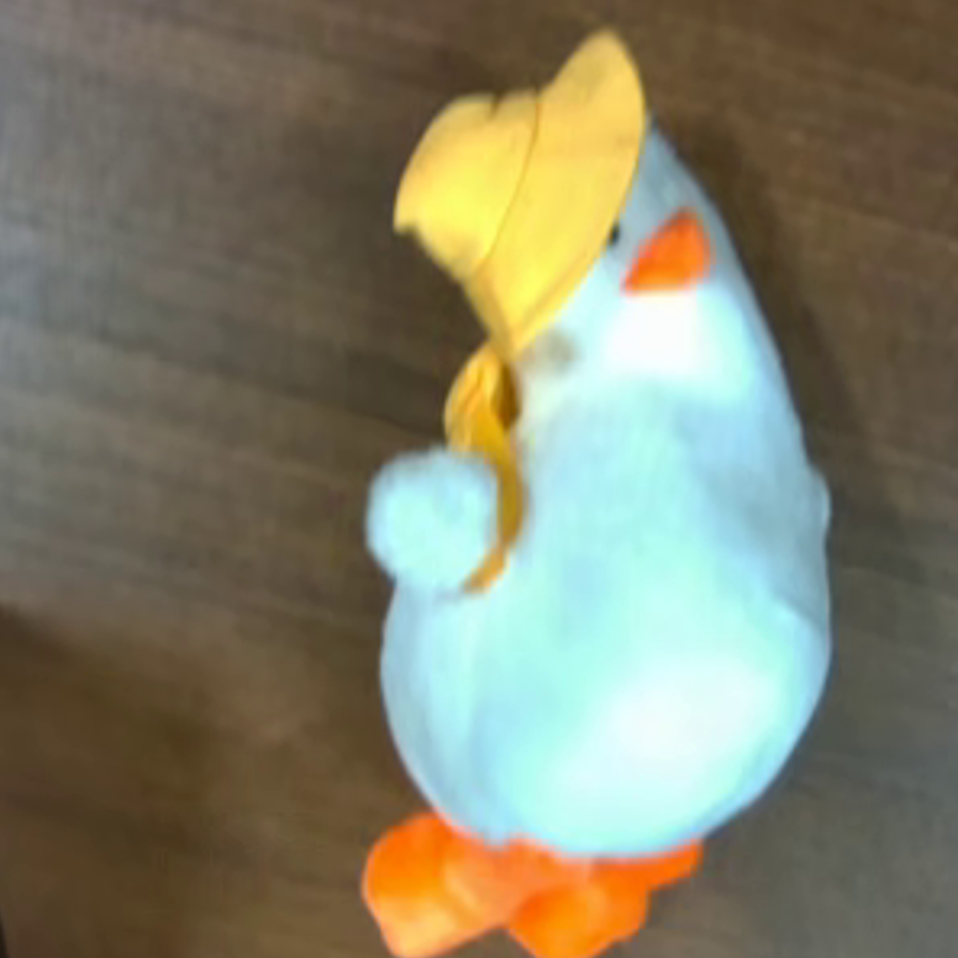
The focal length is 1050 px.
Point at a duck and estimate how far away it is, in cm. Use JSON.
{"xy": [595, 533], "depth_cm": 15.7}
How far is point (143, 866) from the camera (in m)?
0.23
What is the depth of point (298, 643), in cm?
22.1
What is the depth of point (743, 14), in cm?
20.8
